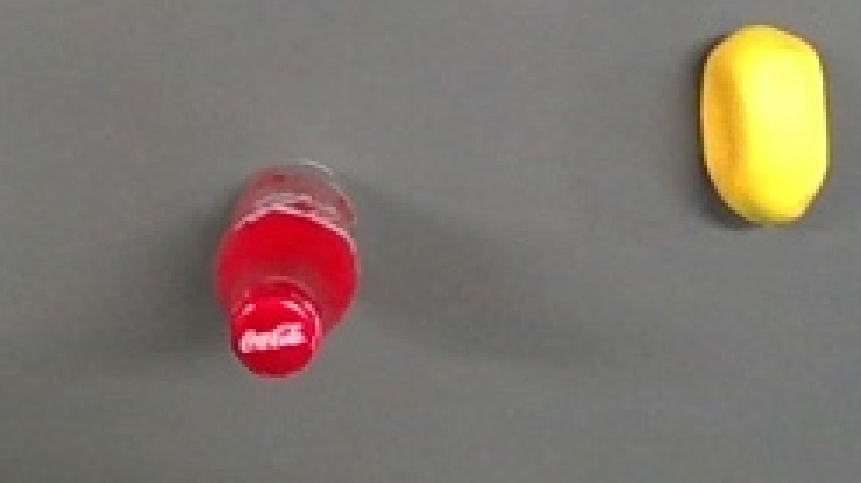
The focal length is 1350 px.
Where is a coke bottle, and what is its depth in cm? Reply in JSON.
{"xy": [288, 274], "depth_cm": 46.3}
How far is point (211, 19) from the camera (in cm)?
59.5
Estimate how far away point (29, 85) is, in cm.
60.0
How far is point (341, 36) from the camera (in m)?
0.595
